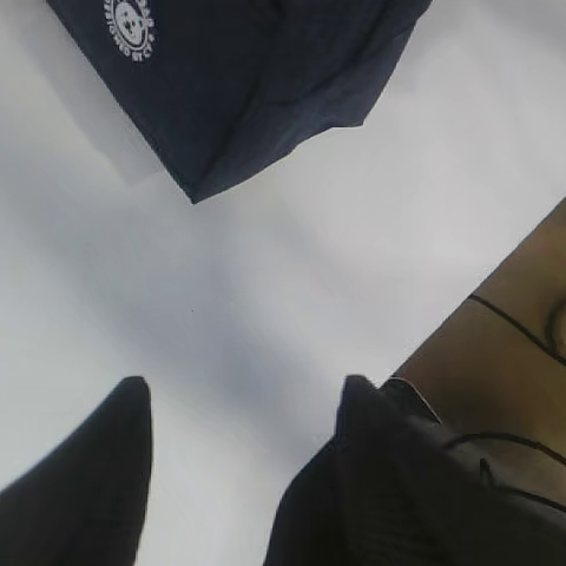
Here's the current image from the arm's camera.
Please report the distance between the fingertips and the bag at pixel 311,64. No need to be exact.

17cm.

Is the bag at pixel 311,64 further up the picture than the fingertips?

Yes.

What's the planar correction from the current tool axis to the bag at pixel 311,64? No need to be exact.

3cm right, 6cm up.

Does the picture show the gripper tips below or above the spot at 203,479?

Above.

